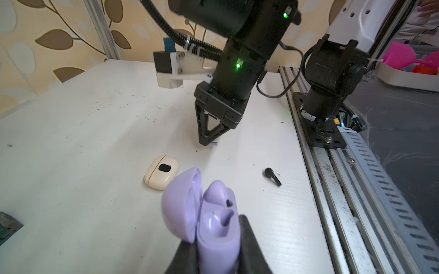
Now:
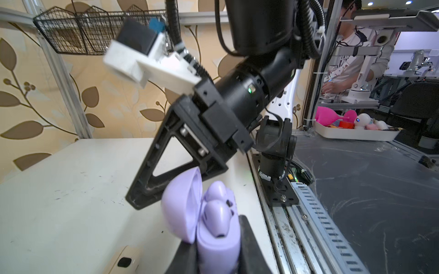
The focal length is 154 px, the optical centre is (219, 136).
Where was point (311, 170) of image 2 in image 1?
[365, 117]
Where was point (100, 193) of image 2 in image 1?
[134, 110]
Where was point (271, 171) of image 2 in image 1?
[317, 110]
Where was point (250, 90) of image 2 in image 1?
moved
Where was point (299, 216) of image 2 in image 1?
[344, 159]
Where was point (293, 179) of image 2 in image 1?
[340, 124]
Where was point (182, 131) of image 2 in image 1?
moved
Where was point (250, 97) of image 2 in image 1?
moved
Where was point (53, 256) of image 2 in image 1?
[102, 154]
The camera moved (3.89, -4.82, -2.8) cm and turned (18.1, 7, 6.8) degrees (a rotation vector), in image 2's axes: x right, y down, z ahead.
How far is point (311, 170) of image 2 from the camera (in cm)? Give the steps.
In image 1: (365, 117)
Lens distortion: small
Without the rotation = (365, 117) rotated by (-18.1, -7, -6.8) degrees = (332, 151)
Shift in x = 332 - 311 = 21 px
Pixels from centre = 332 - 219 = 113 px
Depth = (focal length · move right - pixels from centre · move ahead) / shift = (154 · 3.89 - 113 · (-2.8)) / 21 = (599.06 - (-316.4)) / 21 = 915.46 / 21 = 43.6 cm
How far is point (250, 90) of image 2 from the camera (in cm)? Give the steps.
In image 1: it moved, so can't triangulate
Estimated depth ≈ 15.5 cm
